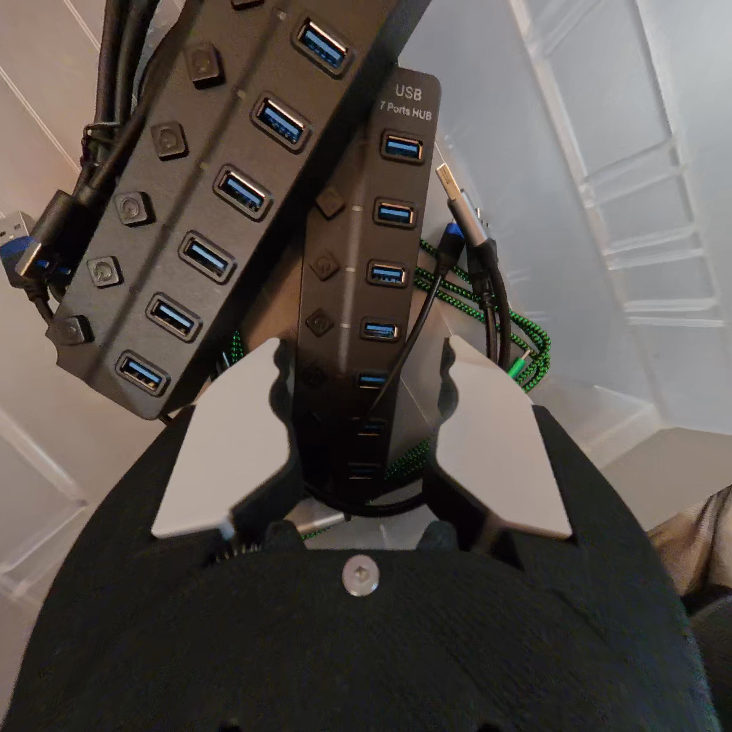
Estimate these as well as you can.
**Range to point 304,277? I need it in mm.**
121 millimeters.

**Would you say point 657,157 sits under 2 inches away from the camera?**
Nope.

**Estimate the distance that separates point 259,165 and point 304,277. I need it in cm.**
3.9 centimeters.

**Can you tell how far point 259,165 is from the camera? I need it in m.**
0.092 meters.

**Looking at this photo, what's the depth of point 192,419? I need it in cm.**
8.6 centimeters.

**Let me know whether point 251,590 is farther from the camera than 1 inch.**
Yep.

